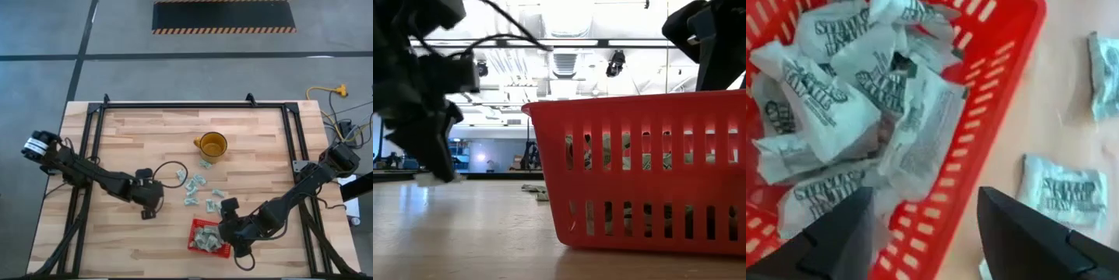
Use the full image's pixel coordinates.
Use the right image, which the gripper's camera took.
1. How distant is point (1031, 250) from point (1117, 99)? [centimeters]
About 18.0 centimeters, straight-line.
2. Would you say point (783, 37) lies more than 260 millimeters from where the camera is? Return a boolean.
False
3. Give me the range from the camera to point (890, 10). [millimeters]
Approximately 153 millimeters.
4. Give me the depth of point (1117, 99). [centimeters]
The camera is 22.5 centimeters from point (1117, 99).
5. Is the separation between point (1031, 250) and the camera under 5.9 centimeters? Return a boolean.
False
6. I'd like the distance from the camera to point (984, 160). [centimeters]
Looks like 13.8 centimeters.
